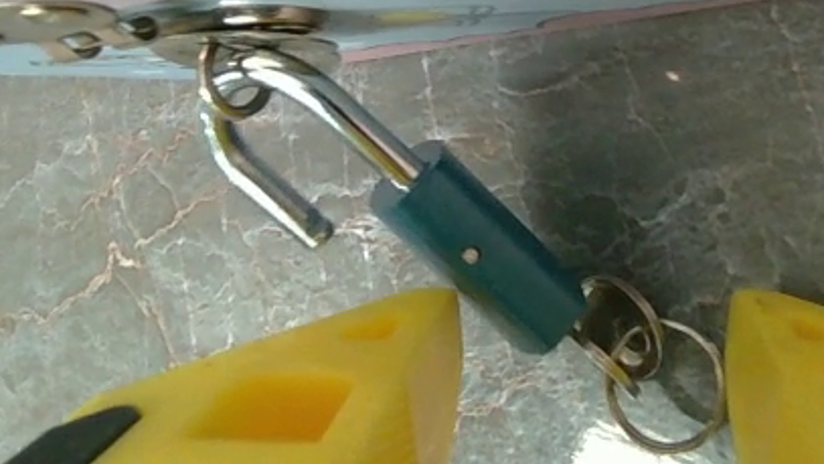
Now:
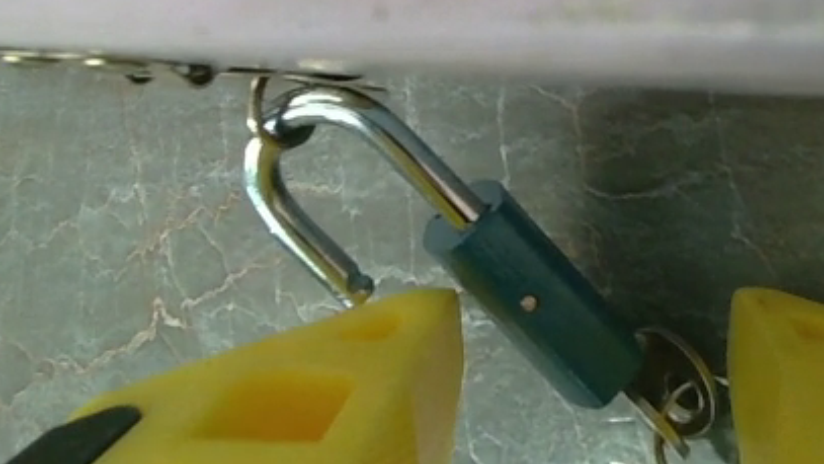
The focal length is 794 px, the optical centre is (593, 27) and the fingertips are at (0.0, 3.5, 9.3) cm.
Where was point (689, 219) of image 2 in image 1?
[590, 107]
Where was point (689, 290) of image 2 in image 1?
[591, 171]
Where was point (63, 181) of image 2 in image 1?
[18, 141]
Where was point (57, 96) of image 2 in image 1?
[9, 63]
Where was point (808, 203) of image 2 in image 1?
[693, 80]
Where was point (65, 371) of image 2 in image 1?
[27, 323]
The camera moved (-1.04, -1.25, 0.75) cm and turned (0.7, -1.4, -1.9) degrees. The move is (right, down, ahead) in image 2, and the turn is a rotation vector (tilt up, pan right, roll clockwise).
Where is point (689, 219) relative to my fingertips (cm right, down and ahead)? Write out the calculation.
Match in image 1: (590, 107)
Lens distortion: small
With the camera's turn undone = (590, 107) rotated by (-0.7, 1.4, 1.9) degrees = (607, 117)
Parallax in y = 117 − 219 = -102 px
Pixels from centre = 117 − 27 = 90 px
Depth = (focal length × move down − pixels from centre × move ahead) / parallax = (794 × (-1.25) − 90 × 0.75) / (-102) = (-992.5 − 67.5) / (-102) = -1060 / (-102) = 10.4 cm
Right of the camera = (x − centre x) × depth / focal length = (689 − 593) × 10.4 / 794 = 1.3 cm
Down from the camera = (y − centre y) × depth / focal length = (219 − 27) × 10.4 / 794 = 2.5 cm
From the fingertips = (right, down, depth) − fingertips = (1.3, 2.5, 10.4) − (0.0, 3.5, 9.3) = (1.3, -1.0, 1.1) cm
Between the fingers? maybe
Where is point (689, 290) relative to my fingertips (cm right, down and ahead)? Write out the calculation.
Match in image 1: (591, 171)
Lens distortion: small
With the camera's turn undone = (591, 171) rotated by (-0.7, 1.4, 1.9) degrees = (605, 181)
Parallax in y = 181 − 290 = -109 px
Pixels from centre = 181 − 27 = 154 px
Depth = (focal length × move down − pixels from centre × move ahead) / parallax = (794 × (-1.25) − 154 × 0.75) / (-109) = (-992.5 − 115.5) / (-109) = -1108 / (-109) = 10.2 cm
Right of the camera = (x − centre x) × depth / focal length = (689 − 593) × 10.2 / 794 = 1.2 cm
Down from the camera = (y − centre y) × depth / focal length = (290 − 27) × 10.2 / 794 = 3.4 cm
From the fingertips = (right, down, depth) − fingertips = (1.2, 3.4, 10.2) − (0.0, 3.5, 9.3) = (1.2, -0.1, 0.9) cm
Between the fingers? maybe
